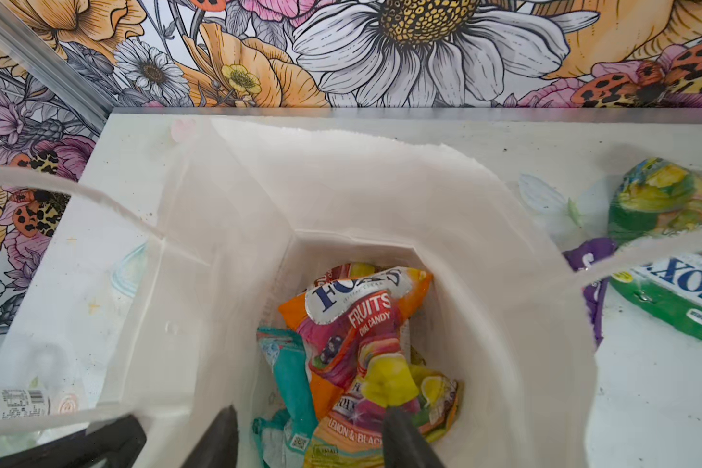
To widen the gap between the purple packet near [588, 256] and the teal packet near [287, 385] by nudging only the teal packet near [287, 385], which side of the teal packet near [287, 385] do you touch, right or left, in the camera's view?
right
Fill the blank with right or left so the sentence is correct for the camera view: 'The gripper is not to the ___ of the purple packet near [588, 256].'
right
